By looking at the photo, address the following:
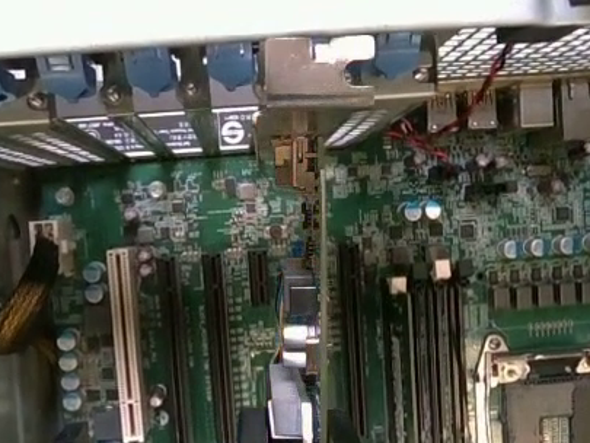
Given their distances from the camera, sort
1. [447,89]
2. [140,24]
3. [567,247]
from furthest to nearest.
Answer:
[567,247], [447,89], [140,24]

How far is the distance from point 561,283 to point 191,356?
173mm

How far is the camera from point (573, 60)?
0.714 ft

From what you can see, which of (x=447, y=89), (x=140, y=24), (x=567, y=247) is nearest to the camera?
(x=140, y=24)

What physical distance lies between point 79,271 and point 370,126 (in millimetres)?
145

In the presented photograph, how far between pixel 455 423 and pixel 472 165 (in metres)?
0.12

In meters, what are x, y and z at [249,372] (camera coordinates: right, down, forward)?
(-0.021, 0.070, 0.262)

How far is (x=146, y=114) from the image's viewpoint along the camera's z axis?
0.16m

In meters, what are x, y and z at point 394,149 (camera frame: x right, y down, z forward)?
(0.045, -0.033, 0.269)

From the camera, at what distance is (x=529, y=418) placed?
10.77 inches

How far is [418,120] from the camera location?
0.26 metres

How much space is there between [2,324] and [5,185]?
70 mm

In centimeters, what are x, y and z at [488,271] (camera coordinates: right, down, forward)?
(9.0, 2.4, 27.4)

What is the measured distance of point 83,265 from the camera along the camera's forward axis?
253 millimetres

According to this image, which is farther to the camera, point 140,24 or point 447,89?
point 447,89

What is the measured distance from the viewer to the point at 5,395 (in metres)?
0.21

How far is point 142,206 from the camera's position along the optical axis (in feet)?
0.84

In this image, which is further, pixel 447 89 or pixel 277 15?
pixel 447 89

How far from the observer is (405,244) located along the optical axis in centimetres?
27.0

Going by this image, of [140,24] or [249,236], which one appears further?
[249,236]

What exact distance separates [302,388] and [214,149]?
13.1 centimetres

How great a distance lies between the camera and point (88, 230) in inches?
10.01

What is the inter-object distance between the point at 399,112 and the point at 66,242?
145mm
